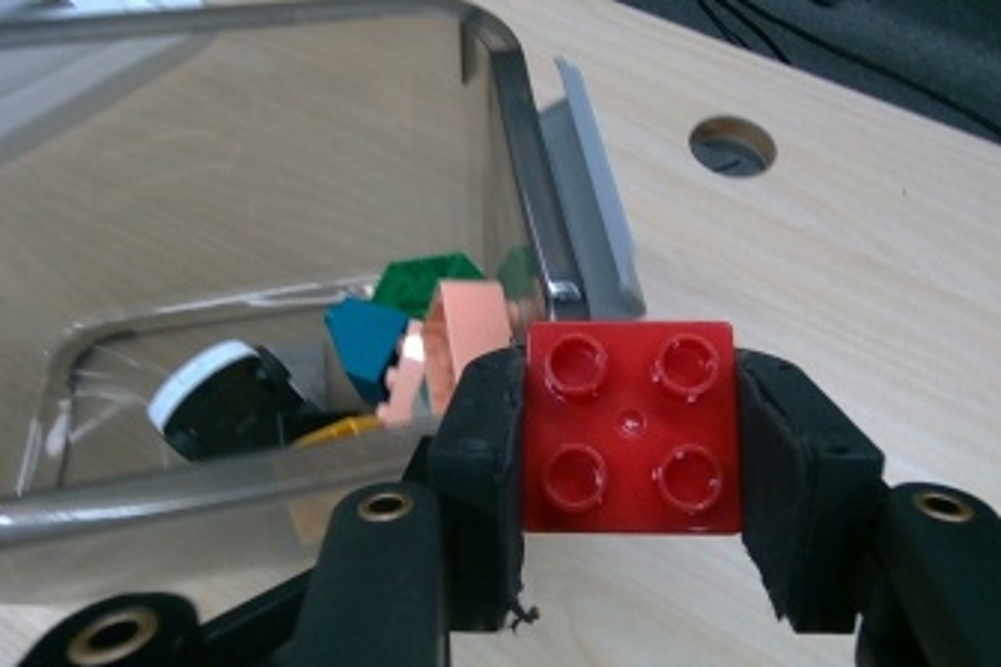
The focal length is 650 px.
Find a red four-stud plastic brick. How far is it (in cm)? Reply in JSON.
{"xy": [630, 397], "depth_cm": 9.8}
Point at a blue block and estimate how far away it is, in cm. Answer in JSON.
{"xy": [364, 323], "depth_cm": 25.9}
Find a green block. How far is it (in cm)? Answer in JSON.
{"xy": [412, 275], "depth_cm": 28.8}
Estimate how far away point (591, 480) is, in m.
0.09
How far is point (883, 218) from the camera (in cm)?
34.6
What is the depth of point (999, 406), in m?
0.29
